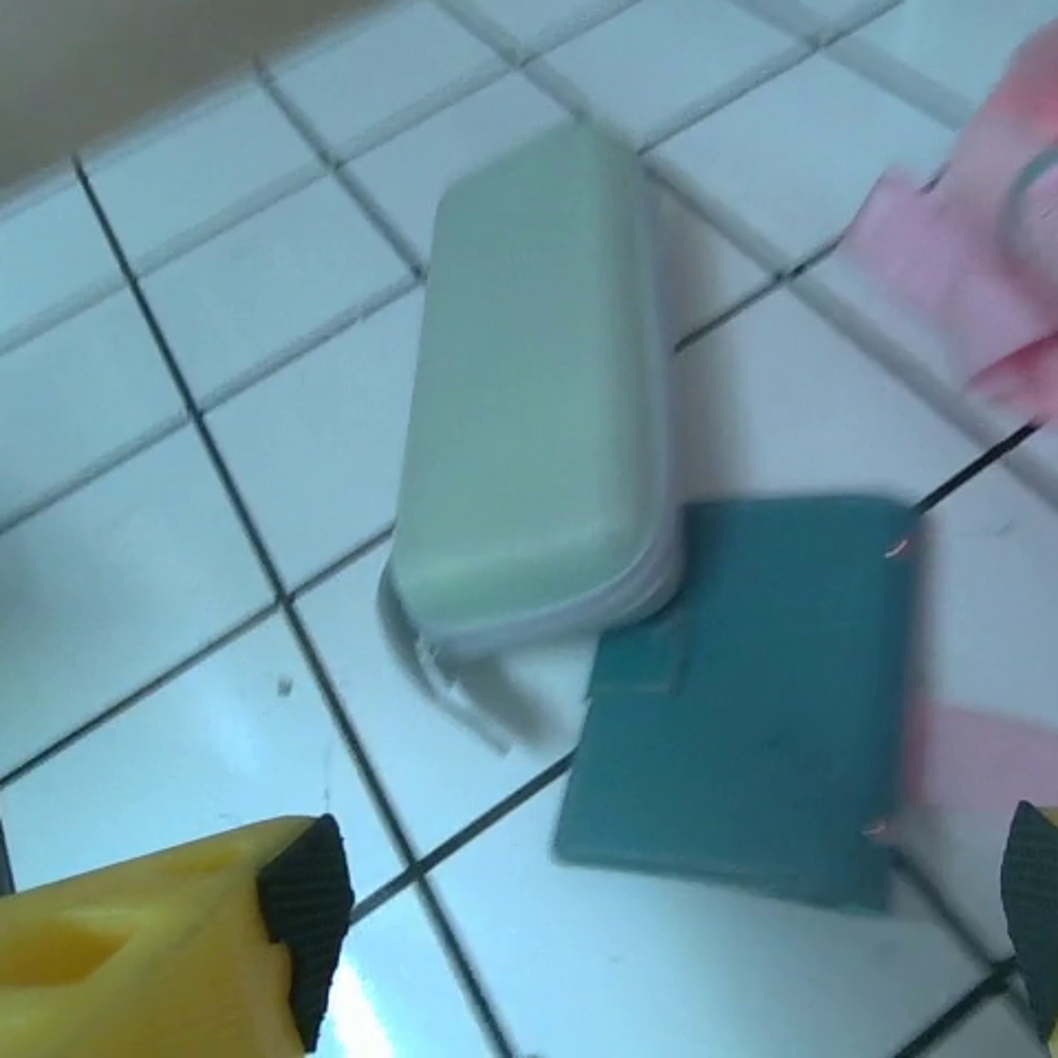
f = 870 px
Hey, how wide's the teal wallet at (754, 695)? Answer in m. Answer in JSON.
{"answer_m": 0.076}

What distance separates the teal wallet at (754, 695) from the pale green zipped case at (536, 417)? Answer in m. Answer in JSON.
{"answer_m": 0.091}

